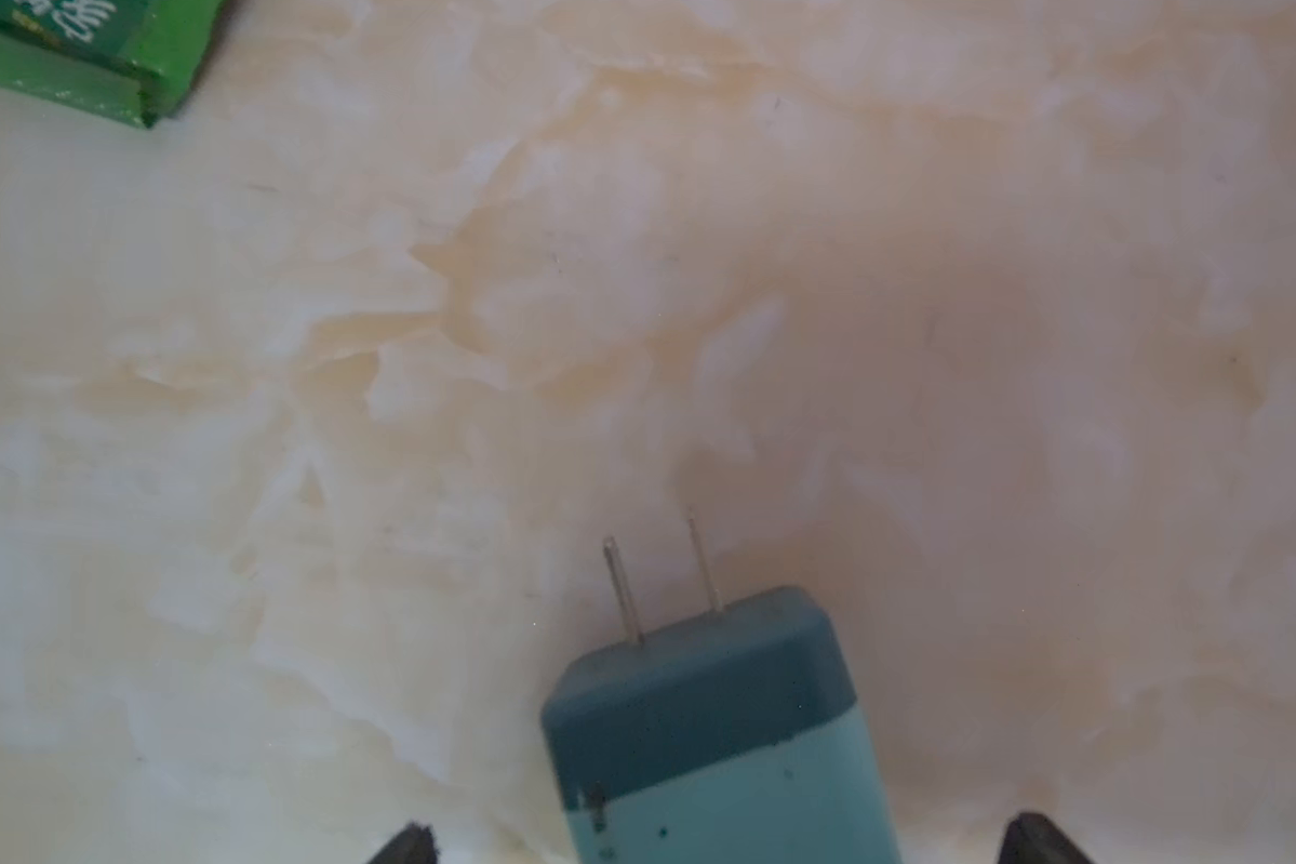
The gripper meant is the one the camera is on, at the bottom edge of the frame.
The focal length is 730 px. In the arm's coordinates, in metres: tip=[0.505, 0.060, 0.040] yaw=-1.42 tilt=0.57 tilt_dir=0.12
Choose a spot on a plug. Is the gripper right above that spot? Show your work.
Plug: pixel (721, 815)
Going straight down, the gripper lands at: (711, 859)
Offset right in the image ≈ 0.002 m
Offset up in the image ≈ 0.006 m
Image right, in the arm's axes = (cos(yaw), sin(yaw)) = (cos(-1.42), sin(-1.42)) = (0.150, -0.989)
Image up, in the arm's axes = (-sin(yaw), cos(yaw)) = (0.989, 0.150)
Move = offset right × image right + offset up × image up = 0.002 × (0.150, -0.989) + 0.006 × (0.989, 0.150) = (0.006, -0.001) m
Goal = tip + move = (0.505, 0.060) + (0.006, -0.001) = (0.511, 0.059) m
Distance to move = √(0.006² + (-0.001)²) = 0.006 m
Lined up (within 0.02 m)? 0.006 < 0.02, so yes
